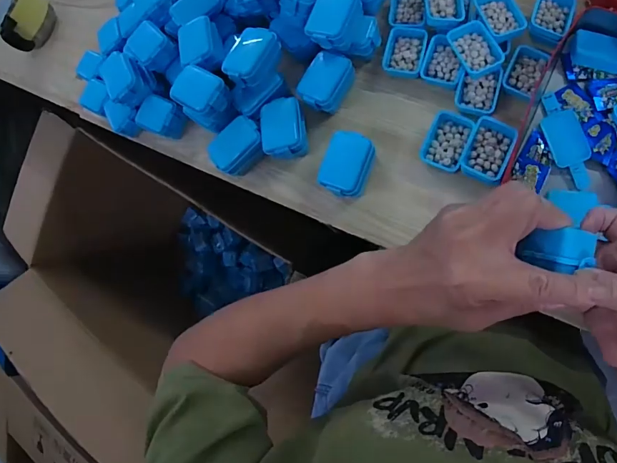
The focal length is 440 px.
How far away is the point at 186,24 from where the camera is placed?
447 mm

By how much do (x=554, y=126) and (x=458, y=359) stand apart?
249 mm

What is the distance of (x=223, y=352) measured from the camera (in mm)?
326

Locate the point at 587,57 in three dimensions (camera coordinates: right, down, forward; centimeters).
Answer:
(27.8, -18.7, 36.1)

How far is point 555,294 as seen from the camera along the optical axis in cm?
20.2

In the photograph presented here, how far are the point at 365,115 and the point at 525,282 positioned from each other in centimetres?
29.0

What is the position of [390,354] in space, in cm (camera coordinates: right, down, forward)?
(8.0, 12.4, 42.5)

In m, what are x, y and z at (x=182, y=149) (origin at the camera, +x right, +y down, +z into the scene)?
(-0.156, -0.098, 0.514)

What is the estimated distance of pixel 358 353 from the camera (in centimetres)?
46.2

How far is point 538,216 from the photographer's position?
0.206m

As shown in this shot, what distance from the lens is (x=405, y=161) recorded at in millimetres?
436

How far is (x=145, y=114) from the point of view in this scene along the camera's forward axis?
50.4cm

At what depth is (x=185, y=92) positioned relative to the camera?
0.434 m

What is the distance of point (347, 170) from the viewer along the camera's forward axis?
410 millimetres

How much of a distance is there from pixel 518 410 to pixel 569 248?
149mm
